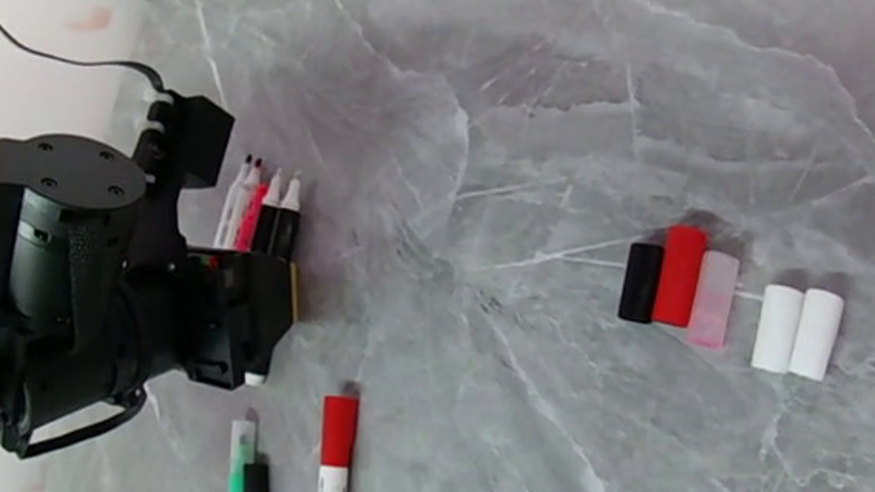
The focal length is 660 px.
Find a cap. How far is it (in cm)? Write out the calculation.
Position in the image: (340, 414)
Edges: (336, 467), (342, 396)
Size in the image = √((342 − 336)² + (467 − 396)²) = 71 px
Real size ≈ 3.8 cm
Distance = focal length × real size ÷ size in the image = 660 × 3.8 ÷ 71 = 35.3 cm
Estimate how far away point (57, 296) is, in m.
0.21
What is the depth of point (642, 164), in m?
0.27
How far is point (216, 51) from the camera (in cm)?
54.7
